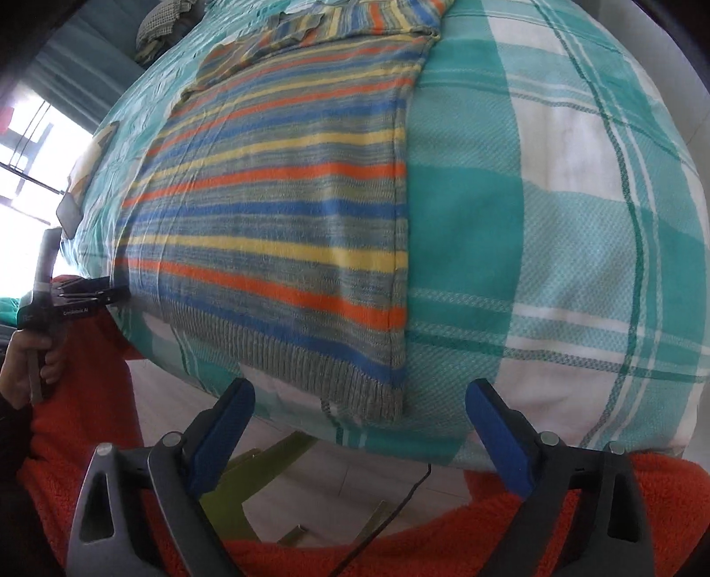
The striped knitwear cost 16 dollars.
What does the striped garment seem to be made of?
Knitted fabric
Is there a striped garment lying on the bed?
Yes, there is.
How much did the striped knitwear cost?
It cost 16 dollars.
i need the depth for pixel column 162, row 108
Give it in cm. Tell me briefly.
Roughly 30.9cm from the viewpoint.
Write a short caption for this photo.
Striped knit laid out on a checked bed
